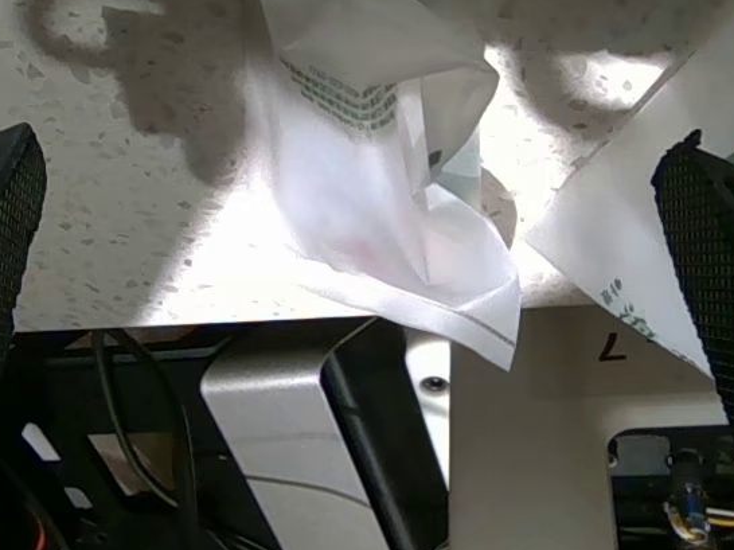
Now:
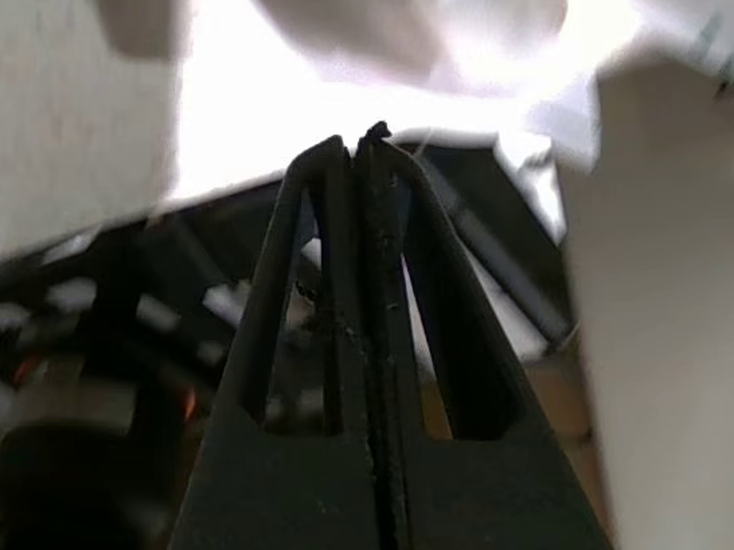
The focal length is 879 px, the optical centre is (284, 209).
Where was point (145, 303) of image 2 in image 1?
[30, 431]
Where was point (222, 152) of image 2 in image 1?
[193, 291]
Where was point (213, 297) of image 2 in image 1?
[100, 444]
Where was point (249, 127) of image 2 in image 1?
[225, 275]
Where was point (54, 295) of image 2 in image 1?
out of view
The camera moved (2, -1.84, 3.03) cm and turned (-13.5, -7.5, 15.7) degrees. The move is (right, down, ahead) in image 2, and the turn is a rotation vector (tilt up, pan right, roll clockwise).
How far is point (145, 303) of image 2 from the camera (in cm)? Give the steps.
Same point in image 1: (30, 431)
Lens distortion: small
Without the rotation = (30, 431) rotated by (13.5, 7.5, -15.7) degrees = (194, 260)
Shift in x = 194 - 145 = 49 px
Pixels from centre = 194 - 284 = -90 px
Depth = (focal length · move right - pixels from centre · move ahead) / shift = (879 · 2 - (-90) · 3.03) / 49 = (1758 - (-272.7)) / 49 = 2030.7 / 49 = 41.4 cm
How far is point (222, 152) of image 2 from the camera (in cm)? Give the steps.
Same point in image 1: (193, 291)
Lens distortion: small
Without the rotation = (193, 291) rotated by (13.5, 7.5, -15.7) degrees = (305, 91)
Shift in x = 305 - 222 = 83 px
Pixels from centre = 305 - 284 = 21 px
Depth = (focal length · move right - pixels from centre · move ahead) / shift = (879 · 2 - 21 · 3.03) / 83 = (1758 - 63.63) / 83 = 1694.37 / 83 = 20.4 cm
